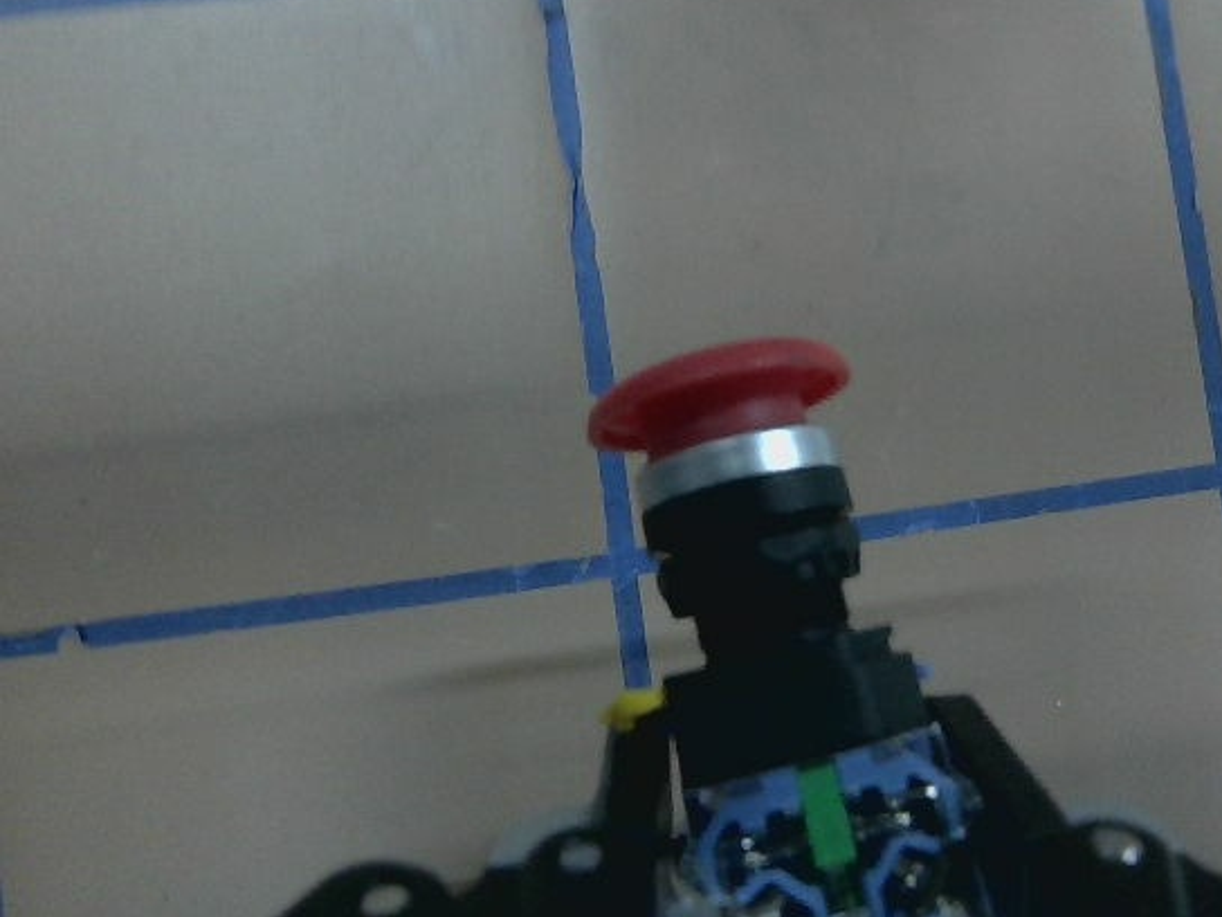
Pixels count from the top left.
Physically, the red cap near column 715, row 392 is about 4.2 centimetres in length.
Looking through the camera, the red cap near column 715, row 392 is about 15.2 centimetres away.
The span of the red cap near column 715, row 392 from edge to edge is 1.3 centimetres.
